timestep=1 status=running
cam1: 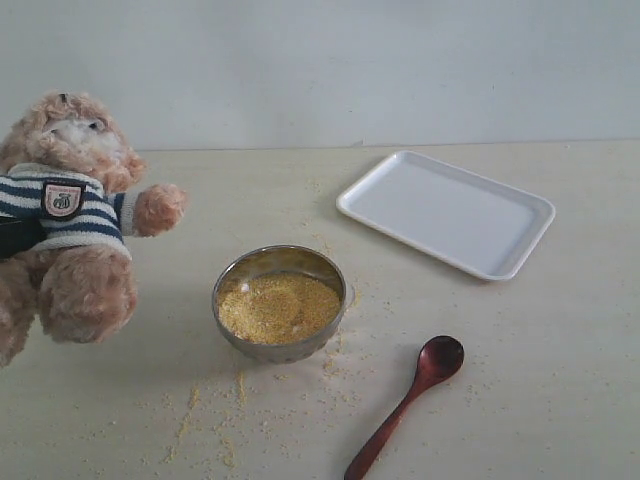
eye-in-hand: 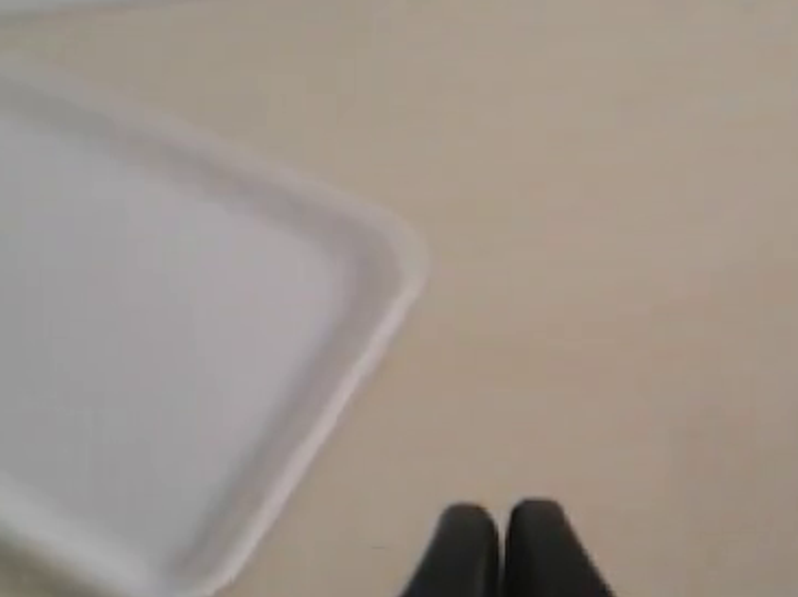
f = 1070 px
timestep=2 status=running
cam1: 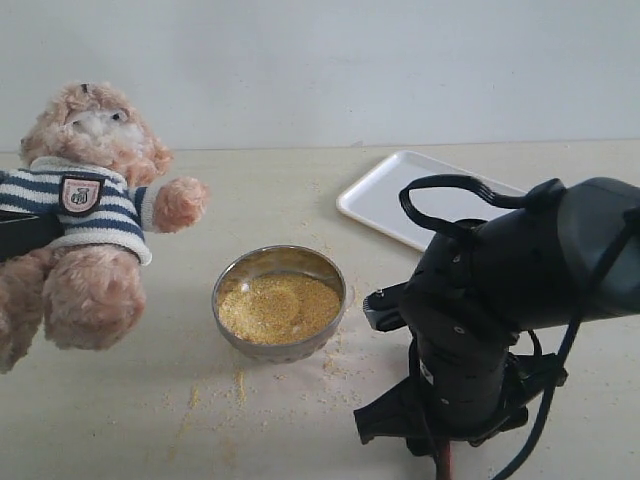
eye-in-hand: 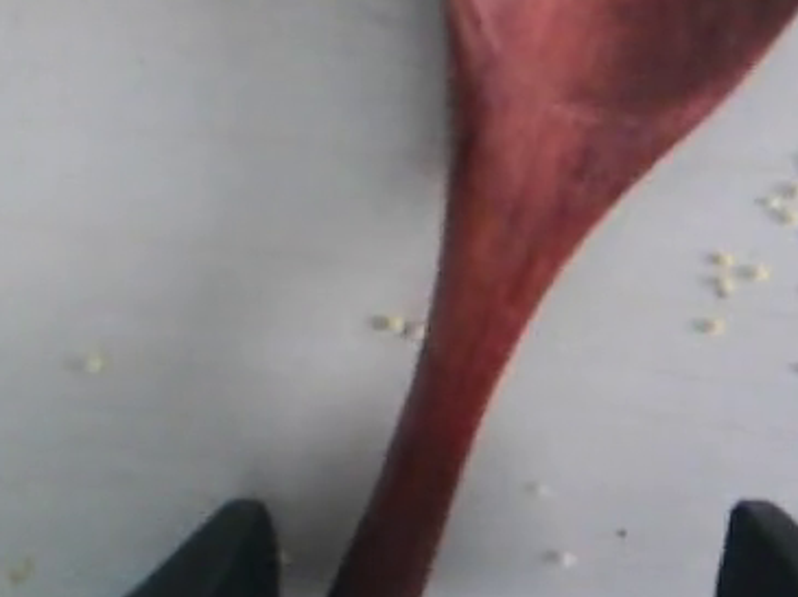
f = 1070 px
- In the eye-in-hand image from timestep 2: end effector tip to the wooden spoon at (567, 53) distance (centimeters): 5.8
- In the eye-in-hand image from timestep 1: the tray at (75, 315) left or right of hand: left
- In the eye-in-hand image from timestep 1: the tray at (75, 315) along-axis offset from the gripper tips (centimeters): 32.2
